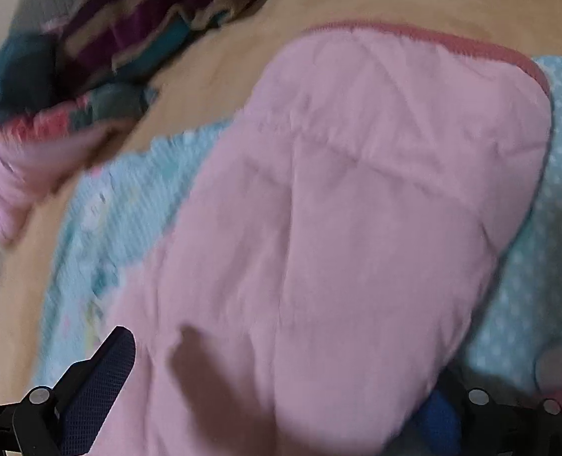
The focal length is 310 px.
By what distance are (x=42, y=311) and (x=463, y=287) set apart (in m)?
0.443

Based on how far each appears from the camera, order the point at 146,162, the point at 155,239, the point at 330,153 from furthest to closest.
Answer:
the point at 146,162
the point at 155,239
the point at 330,153

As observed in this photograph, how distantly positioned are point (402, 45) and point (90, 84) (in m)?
0.430

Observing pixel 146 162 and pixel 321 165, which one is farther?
pixel 146 162

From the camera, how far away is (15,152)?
26.2 centimetres

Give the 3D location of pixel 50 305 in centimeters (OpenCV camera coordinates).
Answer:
(-28.1, 9.1, 28.7)

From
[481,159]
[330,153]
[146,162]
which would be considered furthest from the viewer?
[146,162]

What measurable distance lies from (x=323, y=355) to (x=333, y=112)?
8.0cm

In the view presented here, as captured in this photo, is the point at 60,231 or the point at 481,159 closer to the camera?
the point at 481,159

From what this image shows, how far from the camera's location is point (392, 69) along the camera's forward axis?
9.3cm

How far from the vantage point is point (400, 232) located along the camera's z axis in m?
0.077

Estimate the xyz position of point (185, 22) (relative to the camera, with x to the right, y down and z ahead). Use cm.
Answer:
(-11.4, -26.3, 30.9)

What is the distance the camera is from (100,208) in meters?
0.273

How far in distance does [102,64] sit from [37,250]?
1.281ft

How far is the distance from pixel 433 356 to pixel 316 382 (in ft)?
0.107

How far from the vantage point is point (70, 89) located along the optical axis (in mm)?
344

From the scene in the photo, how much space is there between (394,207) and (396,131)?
0.025m

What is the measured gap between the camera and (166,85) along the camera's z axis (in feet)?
1.030

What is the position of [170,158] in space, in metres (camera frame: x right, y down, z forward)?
(-0.079, -0.051, 0.209)

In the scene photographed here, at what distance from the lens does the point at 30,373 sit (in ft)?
0.935

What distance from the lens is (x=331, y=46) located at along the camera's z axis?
11.3 cm

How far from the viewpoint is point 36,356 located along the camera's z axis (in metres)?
0.283
